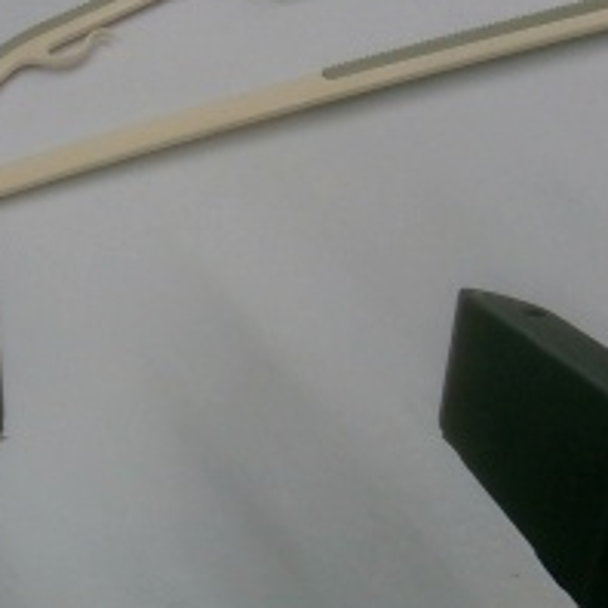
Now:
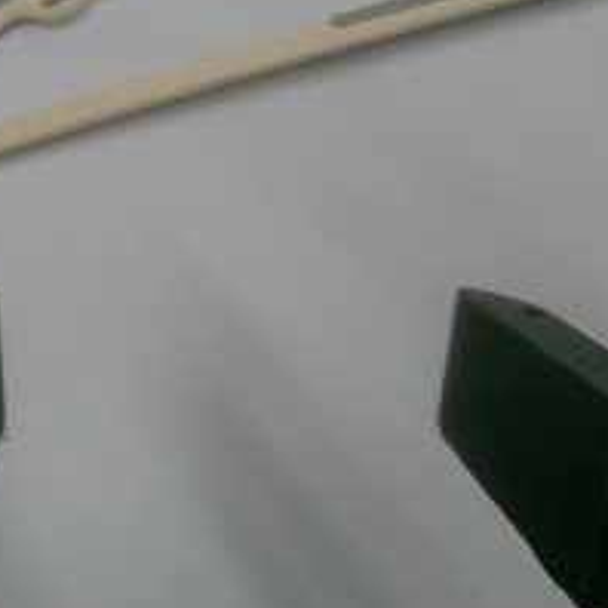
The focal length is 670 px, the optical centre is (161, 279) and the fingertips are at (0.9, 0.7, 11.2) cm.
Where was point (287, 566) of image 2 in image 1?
[283, 574]
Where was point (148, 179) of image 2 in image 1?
[150, 219]
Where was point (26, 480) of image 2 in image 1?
[25, 482]
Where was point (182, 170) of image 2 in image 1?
[182, 211]
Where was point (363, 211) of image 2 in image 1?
[357, 248]
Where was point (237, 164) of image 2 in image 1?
[235, 205]
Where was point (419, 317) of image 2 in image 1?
[419, 336]
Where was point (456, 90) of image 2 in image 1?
[441, 139]
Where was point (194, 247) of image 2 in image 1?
[196, 280]
